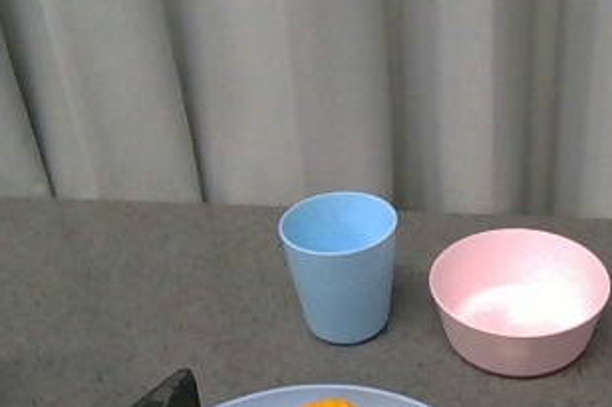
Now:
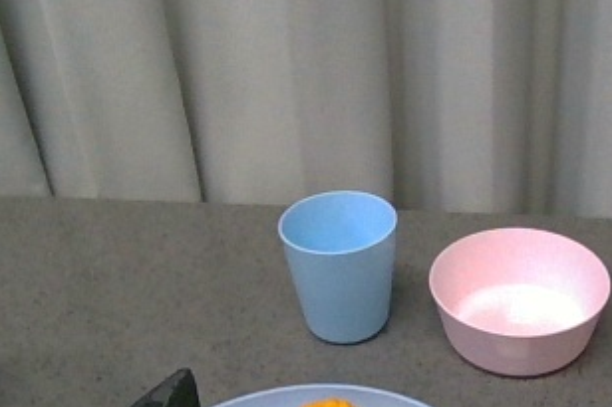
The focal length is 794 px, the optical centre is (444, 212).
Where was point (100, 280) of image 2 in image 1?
[101, 281]
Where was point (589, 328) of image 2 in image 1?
[588, 329]
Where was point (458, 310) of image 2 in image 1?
[458, 311]
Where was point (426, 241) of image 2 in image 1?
[426, 242]
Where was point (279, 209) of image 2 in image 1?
[279, 210]
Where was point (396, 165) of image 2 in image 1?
[396, 166]
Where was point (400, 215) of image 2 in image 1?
[400, 216]
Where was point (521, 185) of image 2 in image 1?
[521, 186]
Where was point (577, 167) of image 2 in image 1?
[577, 168]
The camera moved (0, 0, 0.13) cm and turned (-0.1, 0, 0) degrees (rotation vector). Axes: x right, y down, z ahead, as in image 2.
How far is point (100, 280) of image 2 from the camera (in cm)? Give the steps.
Same point in image 1: (101, 281)
Lens distortion: small
Without the rotation = (101, 281) rotated by (0.1, 0, 0) degrees = (101, 280)
Shift in x = 101 - 100 = 1 px, too small to triangulate
Depth: about 60.2 cm
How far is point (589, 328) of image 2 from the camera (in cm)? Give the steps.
Same point in image 1: (588, 329)
Lens distortion: small
Without the rotation = (588, 329) rotated by (0.1, 0, 0) degrees = (588, 328)
Shift in x = 588 - 589 = -1 px, too small to triangulate
Depth: about 49.6 cm
